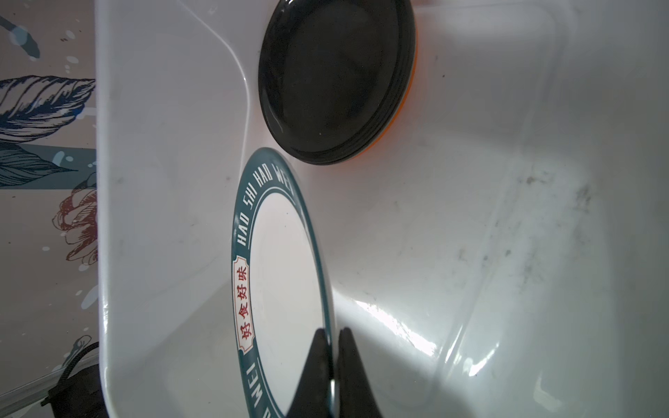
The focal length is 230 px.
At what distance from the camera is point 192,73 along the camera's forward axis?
0.195 meters

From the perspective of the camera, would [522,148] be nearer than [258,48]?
Yes

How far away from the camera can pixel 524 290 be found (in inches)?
6.00

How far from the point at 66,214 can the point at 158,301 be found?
0.508 m

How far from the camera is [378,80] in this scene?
0.173 metres

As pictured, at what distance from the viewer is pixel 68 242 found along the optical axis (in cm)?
53.0

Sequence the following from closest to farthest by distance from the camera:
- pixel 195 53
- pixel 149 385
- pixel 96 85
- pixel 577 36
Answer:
pixel 577 36 → pixel 96 85 → pixel 195 53 → pixel 149 385

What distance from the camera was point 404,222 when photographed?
195 mm

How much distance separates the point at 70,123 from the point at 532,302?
0.753 m

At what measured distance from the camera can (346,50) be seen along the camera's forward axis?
0.624ft

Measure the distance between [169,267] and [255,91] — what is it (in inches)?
7.23

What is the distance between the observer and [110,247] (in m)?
0.185

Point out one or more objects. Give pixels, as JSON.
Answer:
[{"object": "orange plate", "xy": [404, 100]}]

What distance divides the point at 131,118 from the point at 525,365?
323 millimetres

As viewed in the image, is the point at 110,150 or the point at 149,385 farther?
the point at 149,385

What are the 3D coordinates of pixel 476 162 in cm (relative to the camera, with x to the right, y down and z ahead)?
(10.1, -2.8, 16.6)

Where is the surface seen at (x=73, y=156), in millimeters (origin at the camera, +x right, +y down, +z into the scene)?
(-540, -95, 487)

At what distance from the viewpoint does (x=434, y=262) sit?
0.185 meters
